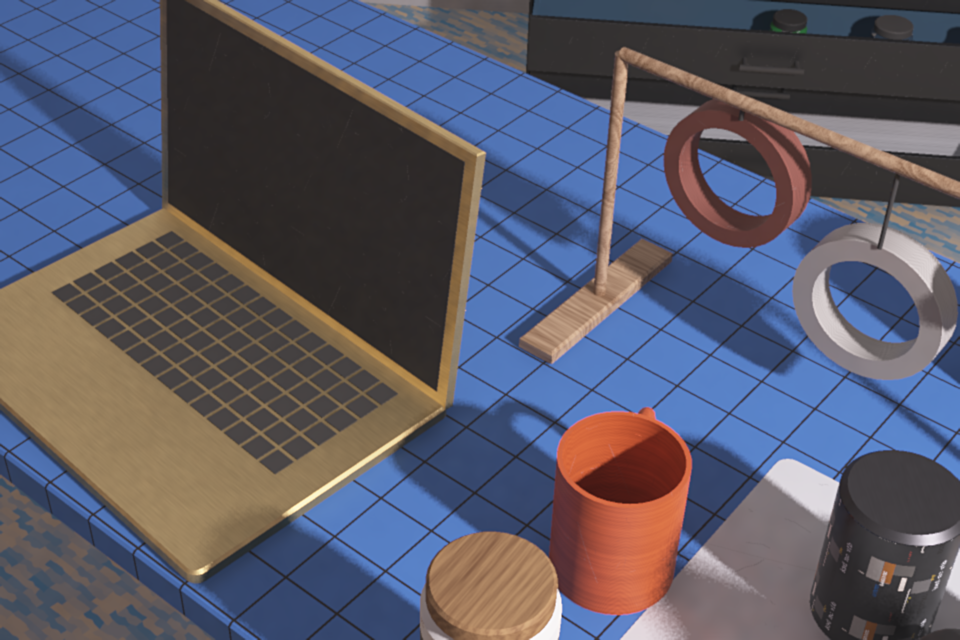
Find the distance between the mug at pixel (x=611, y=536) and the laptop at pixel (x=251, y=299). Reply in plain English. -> The distance of the mug at pixel (x=611, y=536) from the laptop at pixel (x=251, y=299) is about 0.38 m.
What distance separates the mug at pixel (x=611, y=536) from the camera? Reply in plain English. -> From where the picture was taken, the mug at pixel (x=611, y=536) is about 0.86 m away.
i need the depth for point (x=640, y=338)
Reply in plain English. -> The camera is separated from point (x=640, y=338) by 1.10 m.
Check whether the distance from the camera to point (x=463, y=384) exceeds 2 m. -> no
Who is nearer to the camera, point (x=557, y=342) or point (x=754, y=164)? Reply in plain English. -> Between point (x=557, y=342) and point (x=754, y=164), the one closer to the camera is point (x=557, y=342).
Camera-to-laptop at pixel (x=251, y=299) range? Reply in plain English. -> Relative to the camera, the laptop at pixel (x=251, y=299) sits at a depth of 1.11 m.
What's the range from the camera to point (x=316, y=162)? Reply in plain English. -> Seen from the camera, point (x=316, y=162) lies at a depth of 1.03 m.
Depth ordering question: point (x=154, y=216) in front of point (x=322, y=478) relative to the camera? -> no
